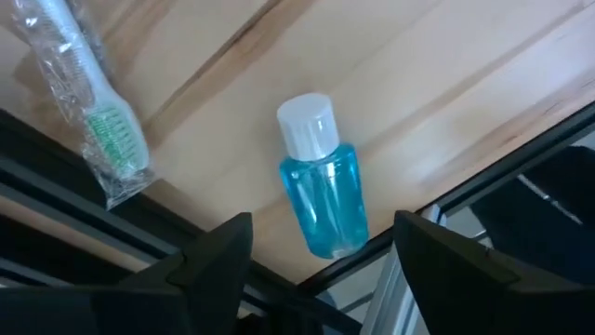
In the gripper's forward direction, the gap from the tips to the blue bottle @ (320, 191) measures 2.7 cm.
